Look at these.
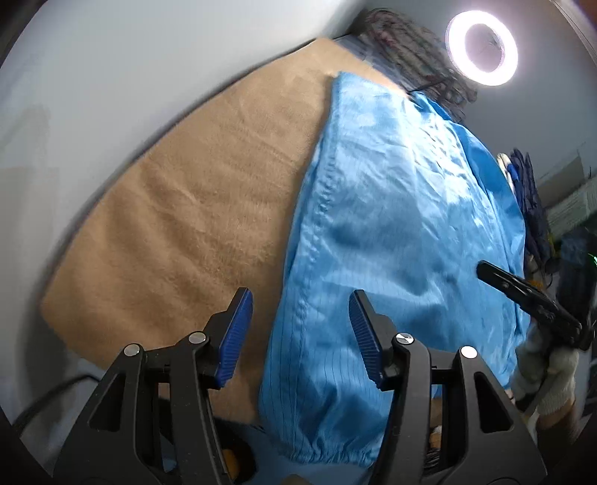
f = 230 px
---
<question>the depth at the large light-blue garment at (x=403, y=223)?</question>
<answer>Approximately 8.1 inches.</answer>
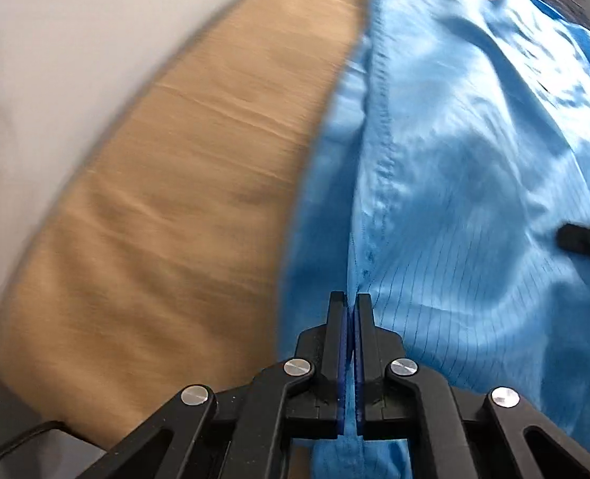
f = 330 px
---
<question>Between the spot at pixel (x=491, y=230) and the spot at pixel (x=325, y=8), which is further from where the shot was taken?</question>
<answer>The spot at pixel (x=325, y=8).</answer>
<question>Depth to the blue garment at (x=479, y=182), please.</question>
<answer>Approximately 6.7 inches.</answer>
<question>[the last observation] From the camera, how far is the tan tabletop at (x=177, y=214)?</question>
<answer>Approximately 6.3 inches.</answer>
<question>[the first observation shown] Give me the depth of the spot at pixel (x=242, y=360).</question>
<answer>Approximately 4.5 inches.</answer>
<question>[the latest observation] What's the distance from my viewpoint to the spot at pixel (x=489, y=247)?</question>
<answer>Approximately 6.2 inches.</answer>
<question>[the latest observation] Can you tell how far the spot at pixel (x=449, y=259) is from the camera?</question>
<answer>Approximately 6.0 inches.</answer>
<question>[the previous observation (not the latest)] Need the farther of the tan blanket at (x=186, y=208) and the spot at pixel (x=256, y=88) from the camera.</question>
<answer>The spot at pixel (x=256, y=88).</answer>
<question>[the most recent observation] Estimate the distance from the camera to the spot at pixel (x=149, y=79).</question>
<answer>Approximately 8.1 inches.</answer>
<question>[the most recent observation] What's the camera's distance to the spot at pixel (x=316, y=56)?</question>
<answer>Approximately 8.7 inches.</answer>
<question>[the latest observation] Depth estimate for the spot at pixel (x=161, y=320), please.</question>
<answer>Approximately 5.5 inches.</answer>
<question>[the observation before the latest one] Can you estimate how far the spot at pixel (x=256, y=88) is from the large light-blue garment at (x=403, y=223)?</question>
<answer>Approximately 8.4 inches.</answer>
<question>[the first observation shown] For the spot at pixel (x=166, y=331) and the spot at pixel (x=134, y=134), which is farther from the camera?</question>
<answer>The spot at pixel (x=134, y=134).</answer>
